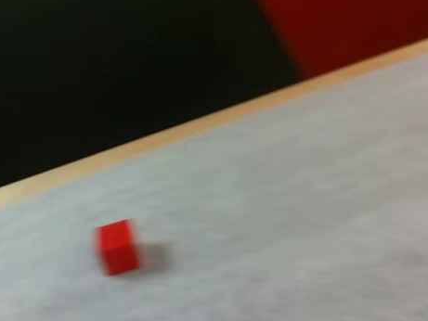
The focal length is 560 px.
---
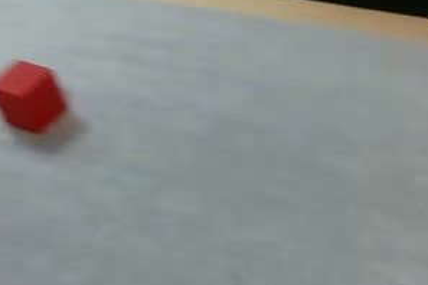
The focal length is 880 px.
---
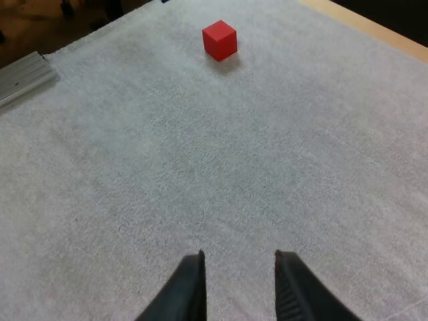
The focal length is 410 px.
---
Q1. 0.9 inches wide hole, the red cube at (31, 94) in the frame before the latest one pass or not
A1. no

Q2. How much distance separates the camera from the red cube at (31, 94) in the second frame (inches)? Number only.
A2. 27.9

